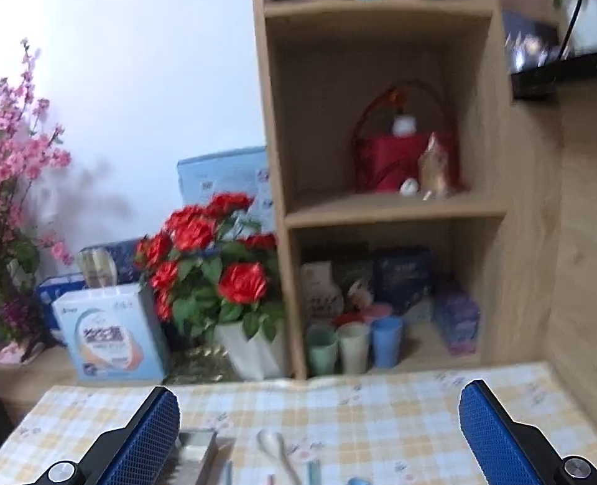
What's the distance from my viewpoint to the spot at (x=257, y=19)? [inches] 23.0 in
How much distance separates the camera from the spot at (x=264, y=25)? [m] 0.583 m
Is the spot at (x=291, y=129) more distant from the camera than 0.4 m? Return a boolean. true
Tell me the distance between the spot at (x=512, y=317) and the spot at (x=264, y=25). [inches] 28.6 in
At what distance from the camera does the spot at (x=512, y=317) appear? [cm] 69.3 cm
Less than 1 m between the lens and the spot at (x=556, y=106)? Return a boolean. true
